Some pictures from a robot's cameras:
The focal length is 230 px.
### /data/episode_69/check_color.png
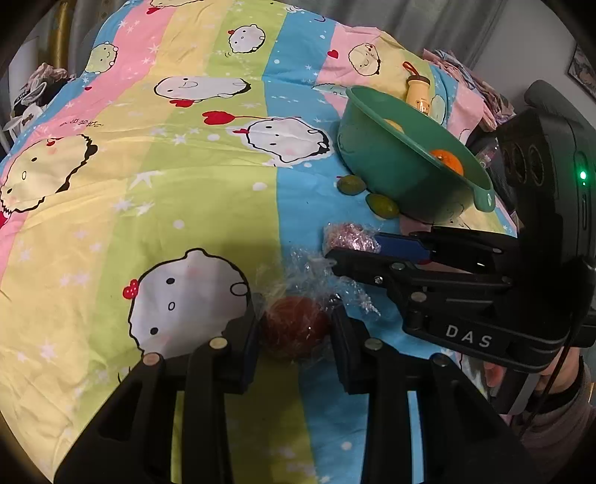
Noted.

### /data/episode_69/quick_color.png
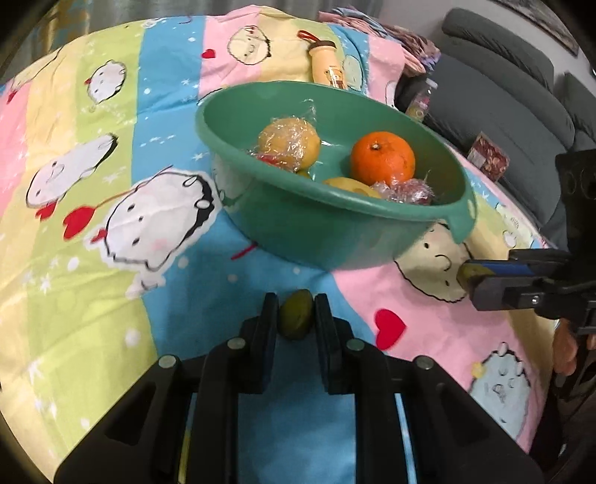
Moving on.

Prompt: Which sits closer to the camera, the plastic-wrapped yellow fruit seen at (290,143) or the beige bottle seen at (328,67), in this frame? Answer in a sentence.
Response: Between the beige bottle seen at (328,67) and the plastic-wrapped yellow fruit seen at (290,143), the nearer to the camera turns out to be the plastic-wrapped yellow fruit.

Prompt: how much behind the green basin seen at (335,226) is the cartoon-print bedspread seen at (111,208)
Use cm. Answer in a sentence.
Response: The range offset of the cartoon-print bedspread seen at (111,208) beyond the green basin seen at (335,226) is 4.9 centimetres.

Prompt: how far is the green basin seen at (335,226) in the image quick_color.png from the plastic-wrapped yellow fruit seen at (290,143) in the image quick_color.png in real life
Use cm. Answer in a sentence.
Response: The Euclidean distance from the plastic-wrapped yellow fruit seen at (290,143) in the image quick_color.png to the green basin seen at (335,226) in the image quick_color.png measures 10.5 centimetres.

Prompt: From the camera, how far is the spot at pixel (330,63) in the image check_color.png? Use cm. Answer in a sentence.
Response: Relative to the camera, the spot at pixel (330,63) in the image check_color.png sits at a depth of 39.0 centimetres.

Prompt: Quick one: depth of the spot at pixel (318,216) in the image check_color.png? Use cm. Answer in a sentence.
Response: The z-distance from the camera to the spot at pixel (318,216) in the image check_color.png is 17.8 centimetres.

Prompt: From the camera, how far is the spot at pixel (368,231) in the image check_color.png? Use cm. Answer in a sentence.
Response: The range from the camera to the spot at pixel (368,231) in the image check_color.png is 15.2 centimetres.

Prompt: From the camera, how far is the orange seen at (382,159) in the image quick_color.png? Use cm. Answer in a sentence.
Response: The orange seen at (382,159) in the image quick_color.png lies at roughly 18.0 centimetres from the camera.

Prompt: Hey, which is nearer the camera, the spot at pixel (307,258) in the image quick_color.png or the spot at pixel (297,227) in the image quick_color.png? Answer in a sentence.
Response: Comparing the spot at pixel (307,258) in the image quick_color.png with the spot at pixel (297,227) in the image quick_color.png, the nearer to the camera is the spot at pixel (297,227) in the image quick_color.png.

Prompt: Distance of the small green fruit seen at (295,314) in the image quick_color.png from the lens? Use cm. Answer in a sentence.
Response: The distance from the camera to the small green fruit seen at (295,314) in the image quick_color.png is 11.0 centimetres.

